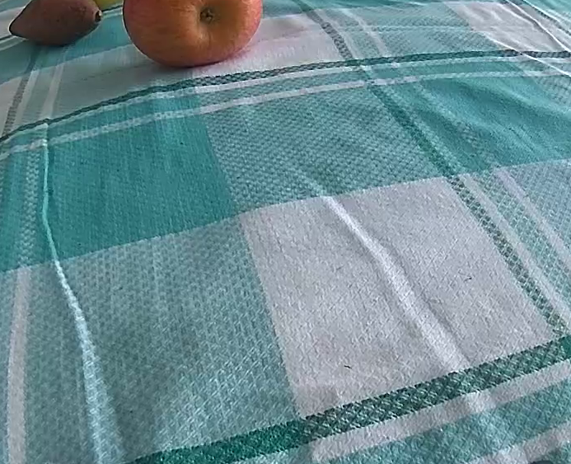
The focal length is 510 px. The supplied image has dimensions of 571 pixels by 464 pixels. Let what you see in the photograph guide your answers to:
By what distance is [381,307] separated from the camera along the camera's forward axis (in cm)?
13.7

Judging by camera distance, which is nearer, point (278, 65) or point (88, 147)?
point (88, 147)

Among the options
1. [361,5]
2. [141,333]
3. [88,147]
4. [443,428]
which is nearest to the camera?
[443,428]

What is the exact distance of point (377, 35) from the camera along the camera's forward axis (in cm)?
26.9

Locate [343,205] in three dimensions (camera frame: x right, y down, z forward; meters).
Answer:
(0.019, -0.009, 0.168)

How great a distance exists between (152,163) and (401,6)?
0.211 meters

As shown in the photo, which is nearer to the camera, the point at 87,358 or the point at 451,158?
the point at 87,358

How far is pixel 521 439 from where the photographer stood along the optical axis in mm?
106

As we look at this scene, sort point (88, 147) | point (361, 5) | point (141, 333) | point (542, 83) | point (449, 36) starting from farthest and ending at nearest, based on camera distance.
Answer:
point (361, 5) > point (449, 36) > point (542, 83) > point (88, 147) > point (141, 333)

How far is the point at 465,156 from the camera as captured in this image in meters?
0.188

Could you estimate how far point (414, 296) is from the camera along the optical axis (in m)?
0.139

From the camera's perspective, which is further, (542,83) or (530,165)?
(542,83)

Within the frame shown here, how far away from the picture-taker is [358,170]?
7.14 inches

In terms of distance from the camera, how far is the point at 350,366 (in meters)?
0.124

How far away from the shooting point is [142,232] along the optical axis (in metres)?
0.164

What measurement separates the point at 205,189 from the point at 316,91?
7.9 centimetres

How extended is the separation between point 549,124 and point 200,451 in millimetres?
199

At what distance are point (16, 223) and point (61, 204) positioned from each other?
0.018 metres

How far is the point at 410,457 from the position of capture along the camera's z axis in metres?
0.105

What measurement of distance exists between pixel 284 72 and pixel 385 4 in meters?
0.121

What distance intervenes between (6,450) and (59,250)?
0.072m

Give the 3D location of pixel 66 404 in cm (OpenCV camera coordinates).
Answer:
(-5.8, 4.3, 11.8)

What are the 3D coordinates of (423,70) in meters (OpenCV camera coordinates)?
(0.067, -0.083, 0.239)
